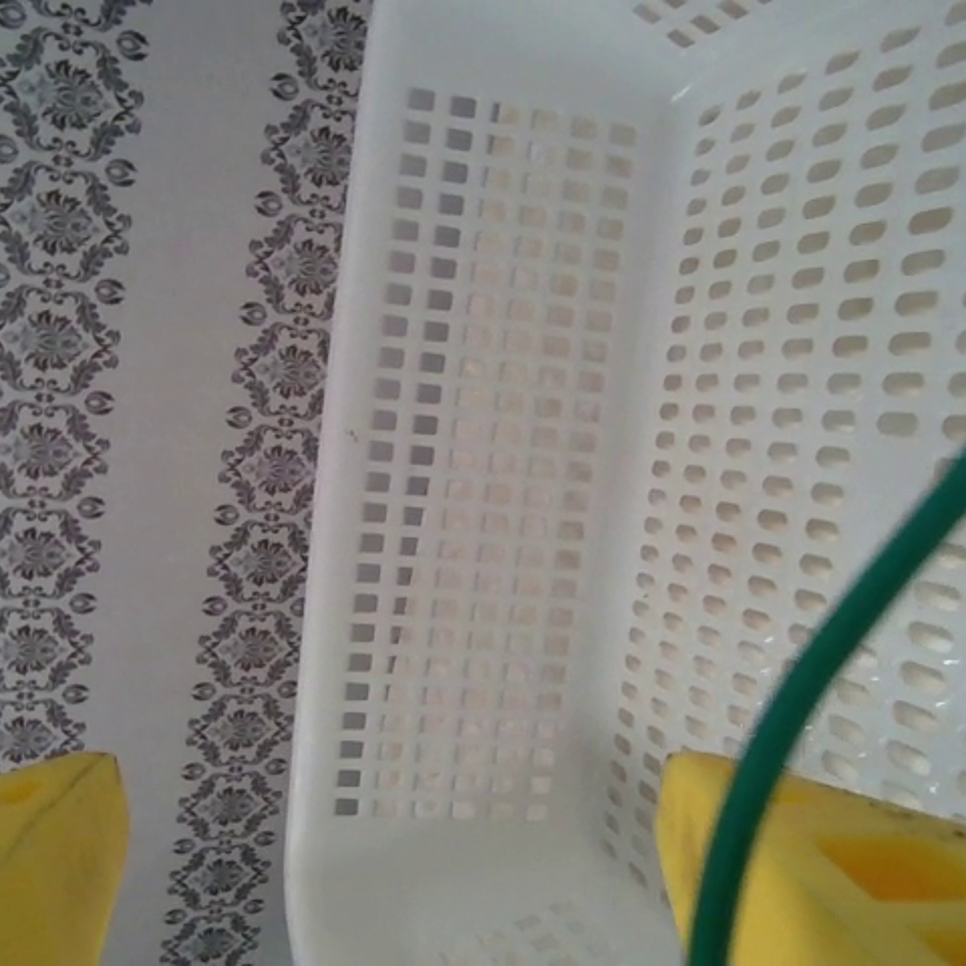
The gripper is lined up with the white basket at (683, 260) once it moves 98 mm right and 28 mm up.
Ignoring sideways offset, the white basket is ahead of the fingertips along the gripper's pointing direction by 197 mm.
